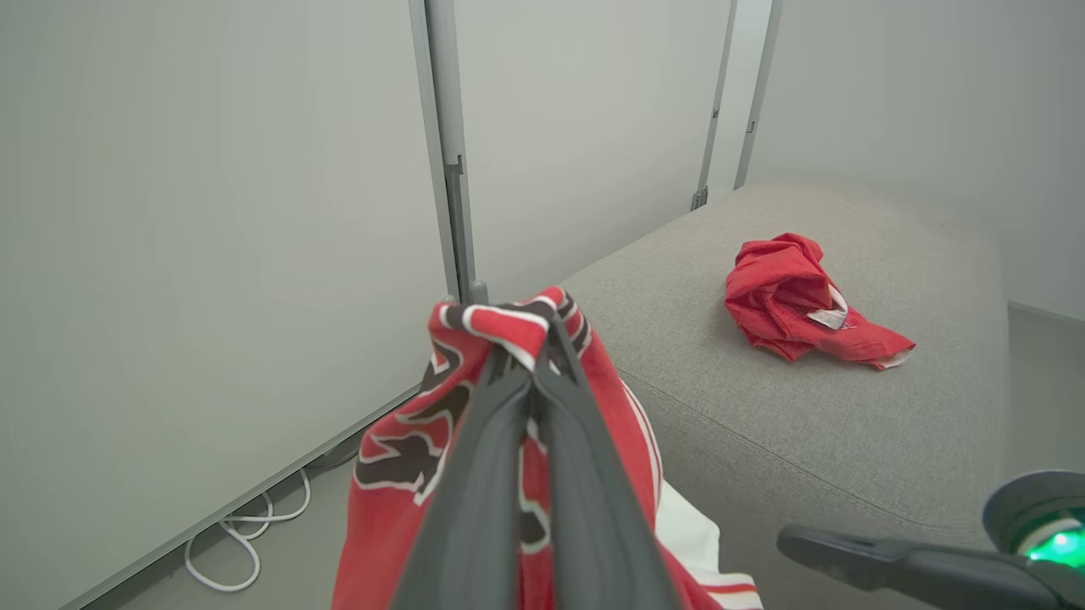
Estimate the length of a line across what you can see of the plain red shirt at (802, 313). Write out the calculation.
Physical span ≈ 17.5 cm
Opposite edges: (741, 249), (850, 362)
Span in the image = √((850 - 741)² + (362 - 249)²) = 157 px
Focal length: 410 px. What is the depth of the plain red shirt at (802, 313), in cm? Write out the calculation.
Depth = focal length × physical span / span in the image = 410 × 17.5 / 157 = 45.7 cm
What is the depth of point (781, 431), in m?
0.39
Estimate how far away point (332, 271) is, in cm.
62.5
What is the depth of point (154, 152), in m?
0.43
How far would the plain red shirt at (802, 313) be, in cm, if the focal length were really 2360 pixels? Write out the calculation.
Depth = focal length × physical span / span in the image = 2360 × 17.5 / 157 = 263.1 cm
